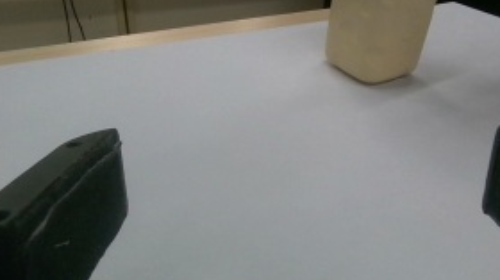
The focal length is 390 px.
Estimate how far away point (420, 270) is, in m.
0.212
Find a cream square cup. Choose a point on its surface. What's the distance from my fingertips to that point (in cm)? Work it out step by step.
Where the fingertips would meet: at (299, 143), depth ≈ 11.4 cm
Cream square cup: at (381, 16), depth ≈ 35.3 cm
Ahead = object depth - fingertip depth = 35.3 - 11.4 = 23.9 cm
Right of the fingertips ≈ 9.5 cm
Down from the fingertips ≈ -10.0 cm
Distance = sqrt(ahead^2 + right^2 + down^2) = sqrt(23.9^2 + 9.5^2 + (-10.0)^2) = 27.6 cm
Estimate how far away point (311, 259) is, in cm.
21.3
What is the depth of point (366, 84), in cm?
39.6
